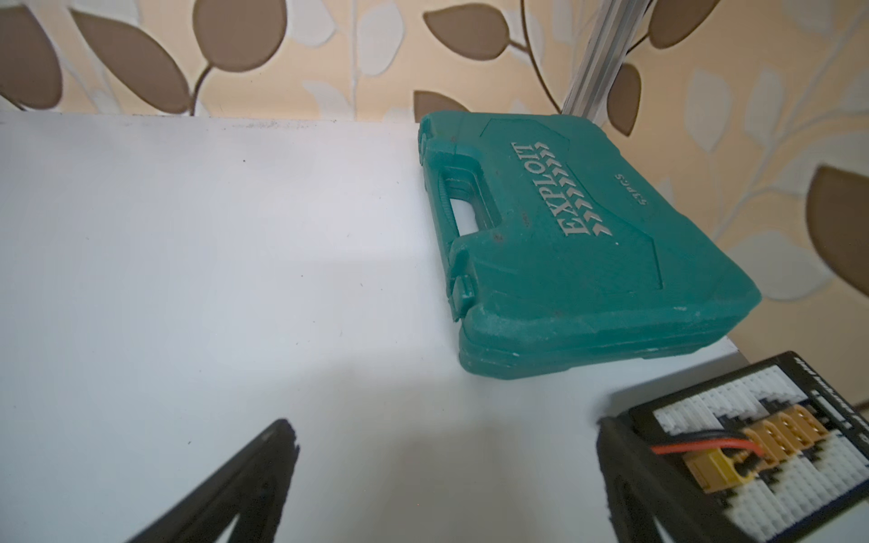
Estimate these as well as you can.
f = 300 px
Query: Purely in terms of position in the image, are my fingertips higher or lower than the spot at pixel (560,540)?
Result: Higher
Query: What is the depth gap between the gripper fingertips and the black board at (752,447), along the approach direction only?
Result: Approx. 36 mm
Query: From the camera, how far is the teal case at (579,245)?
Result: Approx. 199 mm
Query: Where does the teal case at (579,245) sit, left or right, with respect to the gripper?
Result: Right
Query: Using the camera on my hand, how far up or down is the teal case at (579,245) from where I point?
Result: 11 mm up
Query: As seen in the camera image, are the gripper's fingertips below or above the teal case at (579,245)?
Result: Below
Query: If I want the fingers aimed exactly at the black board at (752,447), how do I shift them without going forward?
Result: 153 mm to the right, then 53 mm down
